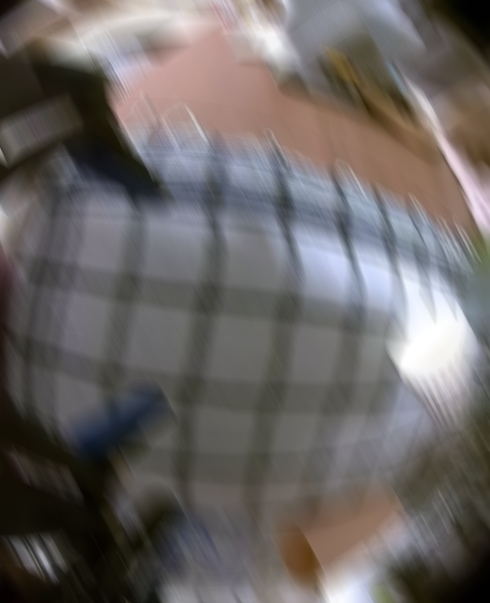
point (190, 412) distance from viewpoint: 5 inches.
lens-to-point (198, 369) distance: 6 inches.
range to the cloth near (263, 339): 6 inches.
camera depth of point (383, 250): 7 inches.
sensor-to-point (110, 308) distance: 5 inches.
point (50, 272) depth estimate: 5 inches.
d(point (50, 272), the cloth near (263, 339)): 6 inches.
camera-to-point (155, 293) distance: 6 inches.
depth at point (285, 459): 5 inches.
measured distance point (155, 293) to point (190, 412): 3 inches.
